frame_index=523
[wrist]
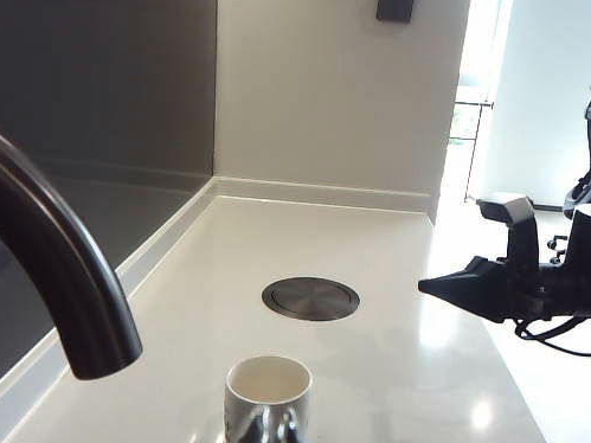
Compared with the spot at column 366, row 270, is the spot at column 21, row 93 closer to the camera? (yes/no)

yes

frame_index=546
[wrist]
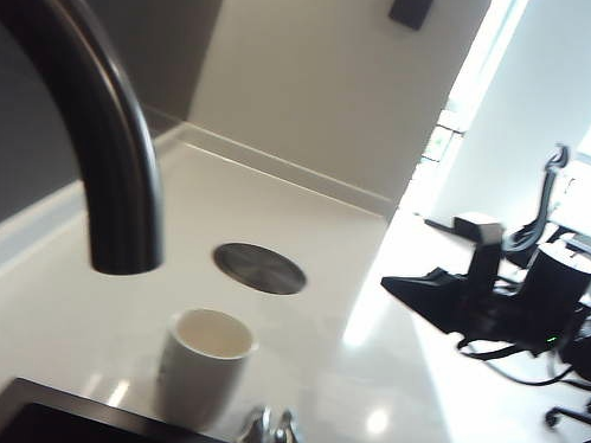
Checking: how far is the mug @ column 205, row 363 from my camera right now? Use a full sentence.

The mug @ column 205, row 363 sits 0.503 metres from the camera.

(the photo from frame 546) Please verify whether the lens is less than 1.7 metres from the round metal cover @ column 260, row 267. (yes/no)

yes

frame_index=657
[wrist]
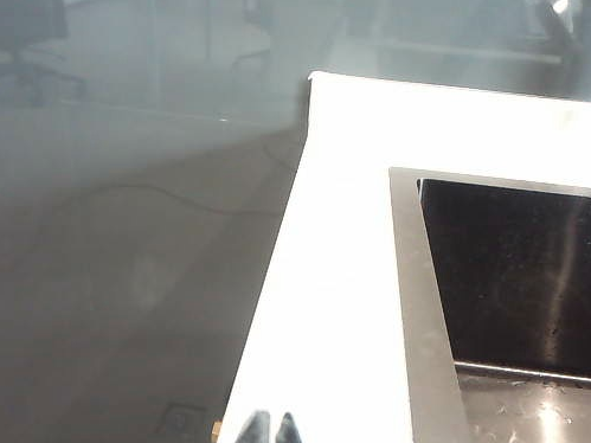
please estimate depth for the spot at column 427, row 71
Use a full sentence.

The spot at column 427, row 71 has a depth from the camera of 0.586 metres.

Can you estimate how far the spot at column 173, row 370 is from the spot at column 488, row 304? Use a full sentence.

Measured point to point, the spot at column 488, row 304 and the spot at column 173, row 370 are 0.498 metres apart.

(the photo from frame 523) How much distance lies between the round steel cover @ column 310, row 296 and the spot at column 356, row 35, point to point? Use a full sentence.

Measured point to point, the round steel cover @ column 310, row 296 and the spot at column 356, row 35 are 0.684 metres apart.

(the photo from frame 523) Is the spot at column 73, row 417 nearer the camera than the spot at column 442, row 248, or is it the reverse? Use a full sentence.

Between the spot at column 73, row 417 and the spot at column 442, row 248, the lens is nearest to the spot at column 73, row 417.

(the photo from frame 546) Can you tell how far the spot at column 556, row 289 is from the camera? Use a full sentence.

The depth of the spot at column 556, row 289 is 0.542 metres.

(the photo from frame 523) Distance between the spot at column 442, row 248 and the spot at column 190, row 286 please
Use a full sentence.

The distance from the spot at column 442, row 248 to the spot at column 190, row 286 is 0.551 metres.

